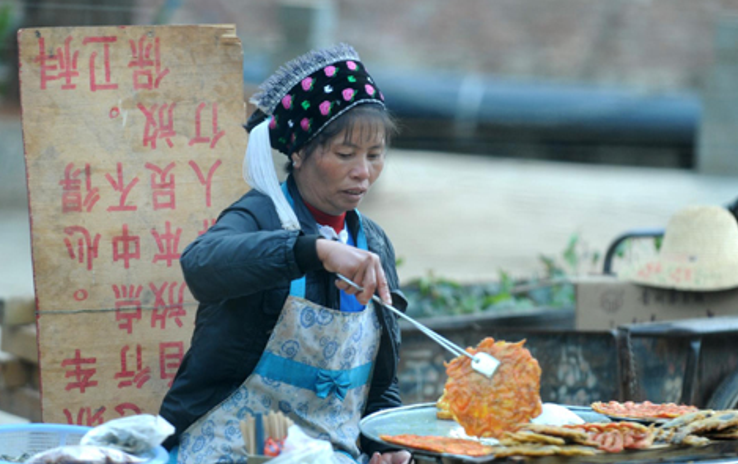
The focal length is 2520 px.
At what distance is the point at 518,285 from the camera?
492 inches

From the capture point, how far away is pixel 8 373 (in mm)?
10085

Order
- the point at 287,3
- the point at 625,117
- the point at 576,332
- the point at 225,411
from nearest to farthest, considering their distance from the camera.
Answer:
the point at 225,411
the point at 576,332
the point at 287,3
the point at 625,117

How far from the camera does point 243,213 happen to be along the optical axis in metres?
6.17

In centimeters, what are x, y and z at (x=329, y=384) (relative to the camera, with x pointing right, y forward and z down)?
(-10, 622, 38)

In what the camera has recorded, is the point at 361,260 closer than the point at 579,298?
Yes

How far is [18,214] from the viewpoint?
2353 centimetres

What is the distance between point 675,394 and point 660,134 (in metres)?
24.7

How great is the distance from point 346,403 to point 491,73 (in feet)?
128

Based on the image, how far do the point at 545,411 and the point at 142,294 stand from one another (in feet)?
5.80

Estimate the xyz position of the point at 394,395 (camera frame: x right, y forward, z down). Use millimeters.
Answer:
(68, 6789, 441)

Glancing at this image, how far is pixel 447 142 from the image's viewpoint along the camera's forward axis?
34.8 m

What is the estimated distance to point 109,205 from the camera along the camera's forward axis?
7.39 m

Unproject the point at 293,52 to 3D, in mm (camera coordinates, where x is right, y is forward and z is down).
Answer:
(-795, 26568, -1887)

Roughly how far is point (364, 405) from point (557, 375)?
2.52 metres

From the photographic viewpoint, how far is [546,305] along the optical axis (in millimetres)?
12096

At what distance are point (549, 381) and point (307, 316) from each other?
310 centimetres

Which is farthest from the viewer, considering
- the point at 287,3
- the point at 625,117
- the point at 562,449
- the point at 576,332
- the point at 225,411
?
the point at 625,117

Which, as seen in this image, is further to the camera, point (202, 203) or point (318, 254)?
point (202, 203)

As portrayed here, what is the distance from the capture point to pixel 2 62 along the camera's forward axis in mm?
32097

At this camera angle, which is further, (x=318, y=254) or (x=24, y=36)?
(x=24, y=36)

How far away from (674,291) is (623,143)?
941 inches

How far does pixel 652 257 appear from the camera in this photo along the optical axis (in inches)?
409
